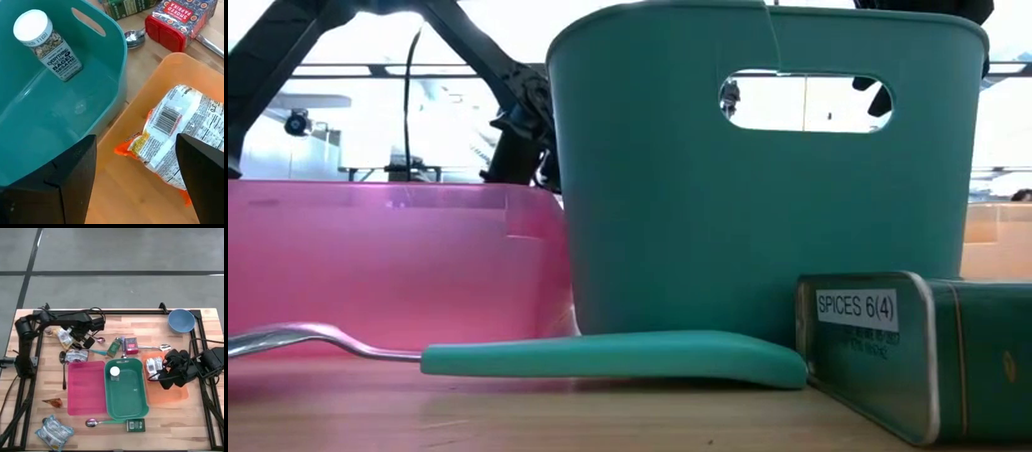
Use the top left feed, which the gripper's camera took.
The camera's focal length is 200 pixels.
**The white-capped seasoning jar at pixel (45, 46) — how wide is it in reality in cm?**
3.9 cm

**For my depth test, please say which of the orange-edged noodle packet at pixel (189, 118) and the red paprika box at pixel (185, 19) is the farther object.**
the red paprika box

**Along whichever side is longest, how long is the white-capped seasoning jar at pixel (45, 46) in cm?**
10.8 cm

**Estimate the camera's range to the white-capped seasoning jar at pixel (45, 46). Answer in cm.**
24.8 cm

